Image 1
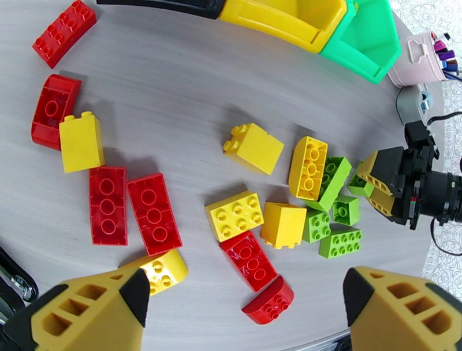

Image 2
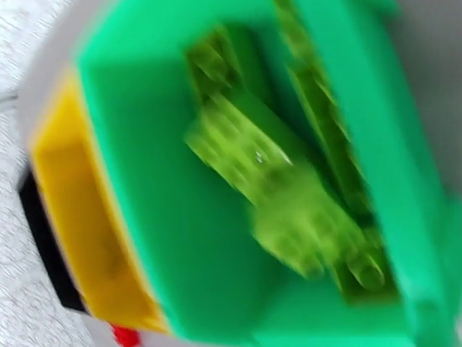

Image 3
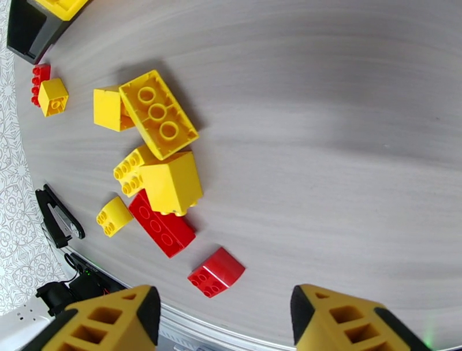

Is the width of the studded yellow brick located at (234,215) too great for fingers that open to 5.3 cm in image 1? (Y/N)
N

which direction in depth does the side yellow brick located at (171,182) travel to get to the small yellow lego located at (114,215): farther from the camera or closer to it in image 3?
Farther

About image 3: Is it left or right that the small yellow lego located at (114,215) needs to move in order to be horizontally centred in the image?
Right

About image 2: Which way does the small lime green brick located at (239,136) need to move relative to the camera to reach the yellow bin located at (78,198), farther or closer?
Farther

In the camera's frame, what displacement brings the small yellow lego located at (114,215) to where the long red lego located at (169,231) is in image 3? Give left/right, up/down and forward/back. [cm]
Right 7.8 cm, down 0.4 cm and back 5.0 cm

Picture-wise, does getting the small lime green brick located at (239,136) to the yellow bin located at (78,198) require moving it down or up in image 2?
Down

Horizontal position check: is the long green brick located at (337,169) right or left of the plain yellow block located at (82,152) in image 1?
Right

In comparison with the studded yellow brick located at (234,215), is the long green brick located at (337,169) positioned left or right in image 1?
Right

